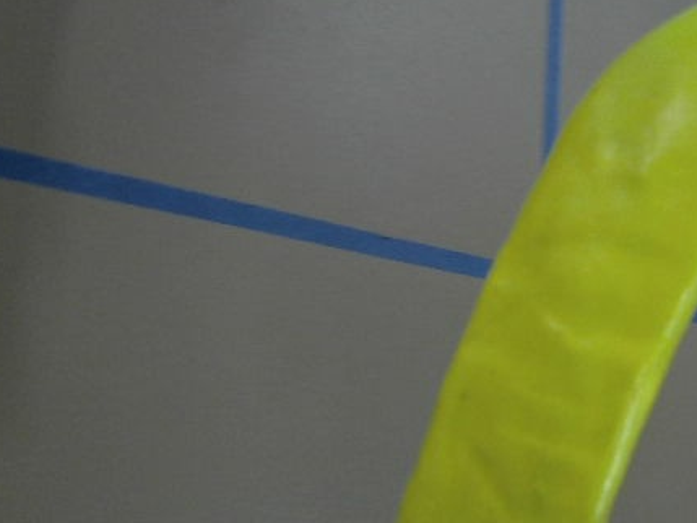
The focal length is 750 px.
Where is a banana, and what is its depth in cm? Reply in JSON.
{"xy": [611, 254], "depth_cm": 14.5}
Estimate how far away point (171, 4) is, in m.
0.29
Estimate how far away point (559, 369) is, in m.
0.14
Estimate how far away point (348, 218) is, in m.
0.32
